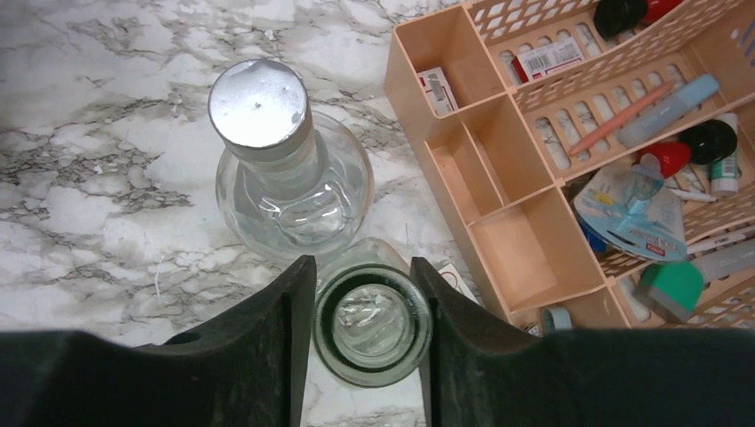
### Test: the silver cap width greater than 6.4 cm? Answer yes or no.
No

